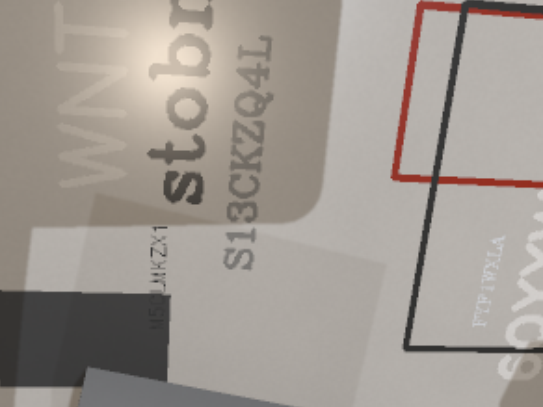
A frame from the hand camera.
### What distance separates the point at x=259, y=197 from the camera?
10.3 cm

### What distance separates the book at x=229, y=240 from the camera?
10.4 cm

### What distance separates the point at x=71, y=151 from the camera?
9.6 cm

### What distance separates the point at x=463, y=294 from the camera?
11.3 cm

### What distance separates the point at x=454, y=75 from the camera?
10.2 cm

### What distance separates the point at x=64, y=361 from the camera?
10.5 cm

